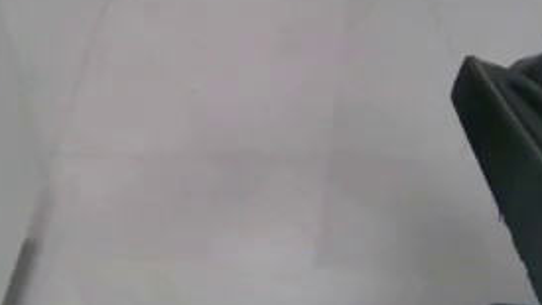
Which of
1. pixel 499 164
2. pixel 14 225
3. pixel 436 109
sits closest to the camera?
pixel 499 164

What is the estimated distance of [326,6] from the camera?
1459 mm

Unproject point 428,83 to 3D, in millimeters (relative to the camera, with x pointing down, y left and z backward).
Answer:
(-134, -294, -1280)

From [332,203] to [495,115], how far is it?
0.92 meters

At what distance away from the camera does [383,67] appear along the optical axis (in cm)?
130.3

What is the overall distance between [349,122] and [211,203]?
0.31 metres

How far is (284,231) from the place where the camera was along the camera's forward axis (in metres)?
0.99

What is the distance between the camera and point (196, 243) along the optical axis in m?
0.95

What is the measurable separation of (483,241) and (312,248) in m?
0.26

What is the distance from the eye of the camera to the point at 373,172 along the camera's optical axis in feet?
3.59

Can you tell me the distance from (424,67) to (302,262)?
549 mm

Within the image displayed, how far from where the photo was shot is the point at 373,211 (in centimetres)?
103.7

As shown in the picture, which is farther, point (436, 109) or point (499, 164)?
point (436, 109)

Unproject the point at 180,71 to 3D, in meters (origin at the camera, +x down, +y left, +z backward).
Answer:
(-0.158, 0.179, -1.237)

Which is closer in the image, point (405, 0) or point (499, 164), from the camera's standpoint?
point (499, 164)

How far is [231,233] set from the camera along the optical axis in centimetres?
97.5

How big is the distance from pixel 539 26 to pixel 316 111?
591 mm

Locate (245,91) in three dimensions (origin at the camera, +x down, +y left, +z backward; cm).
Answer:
(-11.6, 5.2, -121.2)

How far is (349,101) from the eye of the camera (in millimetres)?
1222

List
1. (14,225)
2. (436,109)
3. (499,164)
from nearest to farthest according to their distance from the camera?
(499,164)
(14,225)
(436,109)

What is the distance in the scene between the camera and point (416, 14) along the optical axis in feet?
4.80

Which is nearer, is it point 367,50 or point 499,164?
point 499,164

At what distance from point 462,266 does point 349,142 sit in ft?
0.91
